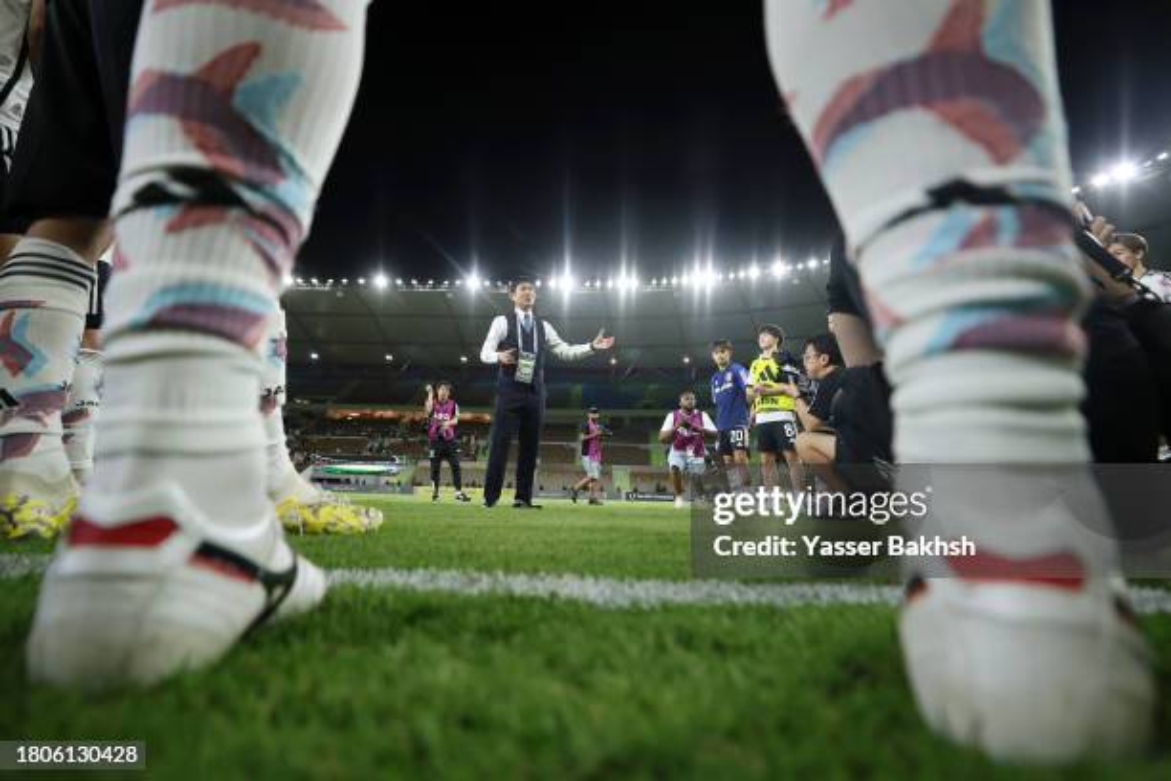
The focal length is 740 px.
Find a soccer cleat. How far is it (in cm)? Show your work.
Location: (157, 590)
Edges: (35, 621), (310, 563)
Apparent size = √((310 − 35)² + (621 − 563)²) = 281 px
Actual size ≈ 17.6 cm
Depth = focal length × actual size / apparent size = 740 × 17.6 / 281 = 46.3 cm
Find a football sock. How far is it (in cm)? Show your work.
Location: (274, 416)
Edges: (276, 311), (284, 498)
Apparent size = √((284 − 276)² + (498 − 311)²) = 187 px
Actual size ≈ 29.1 cm
Depth = focal length × actual size / apparent size = 740 × 29.1 / 187 = 115.2 cm
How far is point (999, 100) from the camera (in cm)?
43.8
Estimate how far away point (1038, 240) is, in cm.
42.5
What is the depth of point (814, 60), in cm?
48.9
